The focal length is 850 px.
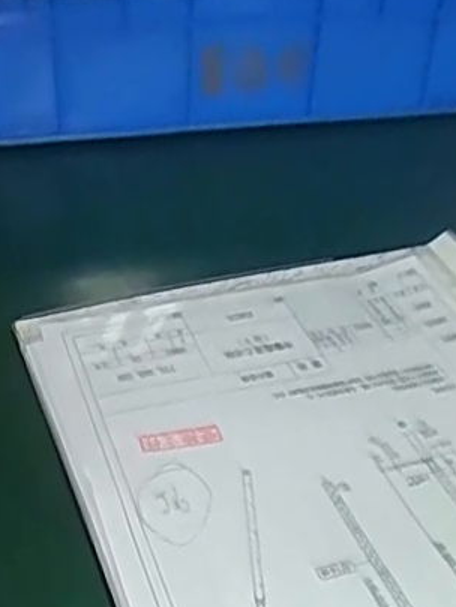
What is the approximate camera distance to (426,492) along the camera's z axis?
1.120 ft

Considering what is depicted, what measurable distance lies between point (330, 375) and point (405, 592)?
0.396 ft

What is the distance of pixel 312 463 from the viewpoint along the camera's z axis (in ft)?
1.147

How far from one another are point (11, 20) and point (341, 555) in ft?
1.322

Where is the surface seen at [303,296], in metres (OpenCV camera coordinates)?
(0.040, -0.004, 0.453)

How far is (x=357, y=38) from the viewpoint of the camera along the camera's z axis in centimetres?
61.8

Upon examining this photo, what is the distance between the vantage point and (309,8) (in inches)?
23.99

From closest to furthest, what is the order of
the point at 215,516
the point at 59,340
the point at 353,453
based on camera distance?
the point at 215,516
the point at 353,453
the point at 59,340

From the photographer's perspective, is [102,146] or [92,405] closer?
[92,405]

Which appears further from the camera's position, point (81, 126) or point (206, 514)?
point (81, 126)

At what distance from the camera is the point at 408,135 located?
672 mm

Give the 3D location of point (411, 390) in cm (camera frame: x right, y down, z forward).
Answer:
(8.5, 4.0, 39.3)

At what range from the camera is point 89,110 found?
23.33 inches

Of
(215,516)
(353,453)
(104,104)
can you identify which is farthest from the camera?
(104,104)

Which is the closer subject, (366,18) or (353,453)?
(353,453)

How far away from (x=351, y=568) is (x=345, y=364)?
0.120 m

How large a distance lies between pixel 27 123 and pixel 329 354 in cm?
29.5

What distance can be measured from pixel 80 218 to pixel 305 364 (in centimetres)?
22.2

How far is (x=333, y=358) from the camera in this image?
0.409 metres

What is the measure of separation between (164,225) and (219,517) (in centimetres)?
28.8

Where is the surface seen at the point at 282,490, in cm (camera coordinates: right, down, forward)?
(2.2, 7.4, 33.5)

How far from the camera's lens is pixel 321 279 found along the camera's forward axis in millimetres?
468

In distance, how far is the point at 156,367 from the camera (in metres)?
0.395
